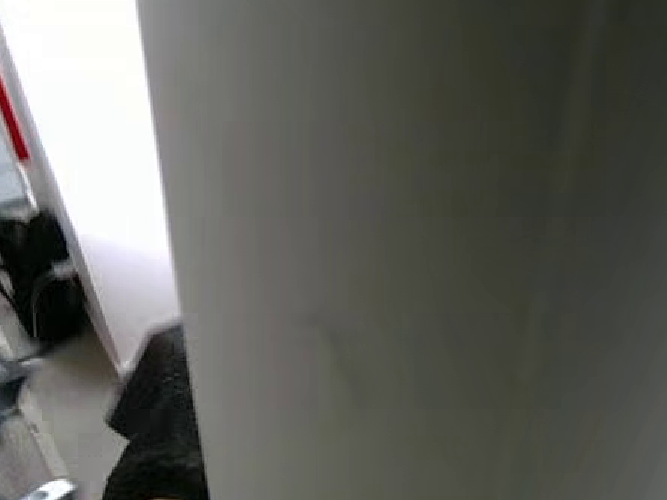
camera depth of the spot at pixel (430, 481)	56 millimetres
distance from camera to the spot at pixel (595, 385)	51 millimetres
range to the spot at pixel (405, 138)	45 millimetres
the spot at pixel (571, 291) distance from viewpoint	47 millimetres
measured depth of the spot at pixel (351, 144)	46 millimetres
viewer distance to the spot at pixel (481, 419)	52 millimetres
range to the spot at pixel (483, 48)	42 millimetres
